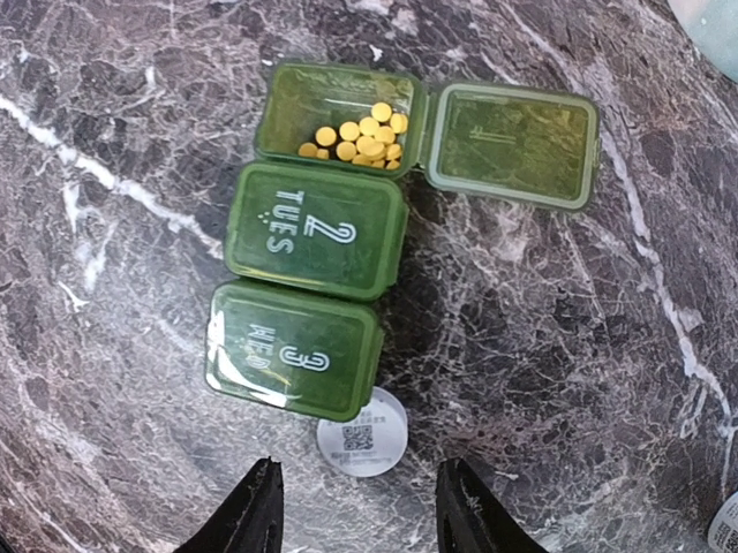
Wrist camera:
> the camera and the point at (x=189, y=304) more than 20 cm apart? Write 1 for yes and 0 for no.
0
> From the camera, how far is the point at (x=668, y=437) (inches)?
4.2 in
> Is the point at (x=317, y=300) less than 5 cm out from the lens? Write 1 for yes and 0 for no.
0
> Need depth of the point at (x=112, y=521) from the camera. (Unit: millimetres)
125 mm
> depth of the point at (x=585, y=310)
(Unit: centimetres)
10.8 cm
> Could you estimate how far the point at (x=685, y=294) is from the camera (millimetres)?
105 mm
